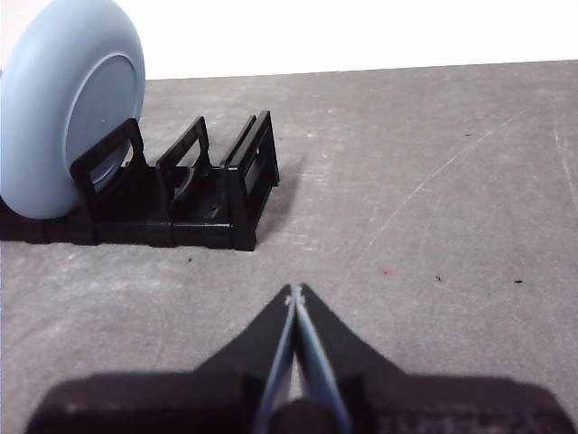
**Question:** How far away from the viewer does point (311, 251) sit?
[a] 48 centimetres
[b] 33 centimetres
**Answer:** b

**Question:** How far away from the viewer does point (43, 291) sit?
[a] 122 centimetres
[b] 32 centimetres
[c] 16 centimetres
[d] 63 centimetres
**Answer:** b

**Question:** How far away from the viewer does point (457, 140) sit?
[a] 87 centimetres
[b] 47 centimetres
[c] 25 centimetres
**Answer:** b

**Question:** How far away from the viewer does point (316, 98) sit?
[a] 37 centimetres
[b] 22 centimetres
[c] 107 centimetres
[d] 63 centimetres
**Answer:** d

**Question:** How far away from the viewer does point (461, 303) sit?
[a] 9 centimetres
[b] 5 centimetres
[c] 27 centimetres
[d] 16 centimetres
**Answer:** c

**Question:** How far away from the viewer does point (436, 304) sit?
[a] 16 centimetres
[b] 27 centimetres
**Answer:** b

**Question:** Along the viewing direction, how far away is point (171, 23)?
[a] 74 centimetres
[b] 12 centimetres
[c] 22 centimetres
[d] 40 centimetres
**Answer:** a

**Question:** Distance of point (457, 140) relative to point (43, 291)?
[a] 21 centimetres
[b] 43 centimetres
[c] 11 centimetres
**Answer:** b

